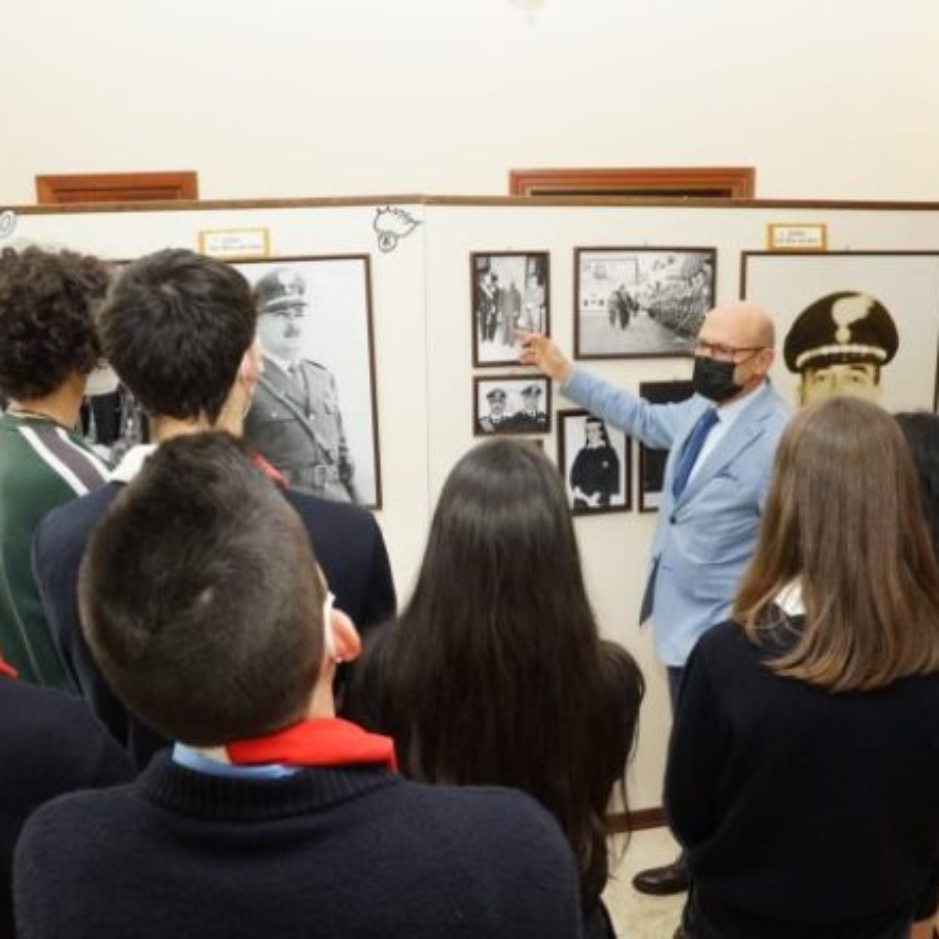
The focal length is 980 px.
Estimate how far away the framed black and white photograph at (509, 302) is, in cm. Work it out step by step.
Edges: (509, 251), (509, 365)
Real size ~ 37.5 cm
Size in the image = 365 - 251 = 114 px
Depth = focal length * real size / size in the image = 980 * 37.5 / 114 = 322.4 cm
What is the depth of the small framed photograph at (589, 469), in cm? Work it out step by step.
Edges: (585, 410), (585, 515)
Real size ~ 36.6 cm
Size in the image = 515 - 410 = 105 px
Depth = focal length * real size / size in the image = 980 * 36.6 / 105 = 341.6 cm
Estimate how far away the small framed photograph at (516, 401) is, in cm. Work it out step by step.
Edges: (472, 405), (551, 405)
Real size ~ 26.4 cm
Size in the image = 551 - 472 = 79 px
Depth = focal length * real size / size in the image = 980 * 26.4 / 79 = 327.5 cm
